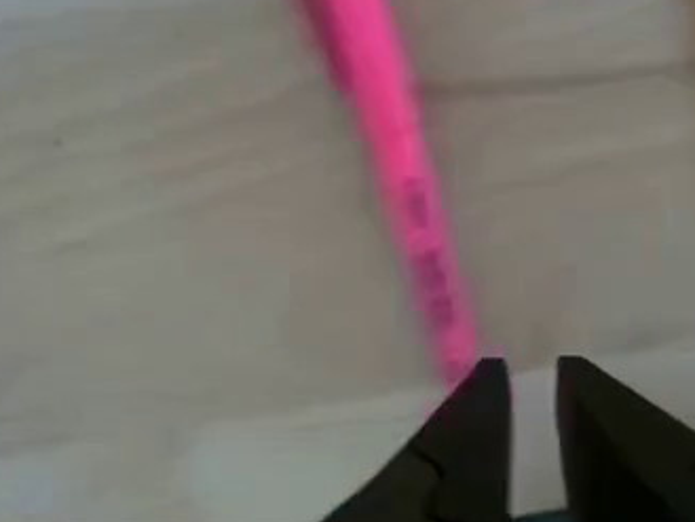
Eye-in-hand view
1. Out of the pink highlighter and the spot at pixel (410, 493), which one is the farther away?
The pink highlighter sits farther back.
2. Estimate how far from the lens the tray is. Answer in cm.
I can't see the tray here.
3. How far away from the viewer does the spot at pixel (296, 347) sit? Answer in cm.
The camera is 16.6 cm from the spot at pixel (296, 347).
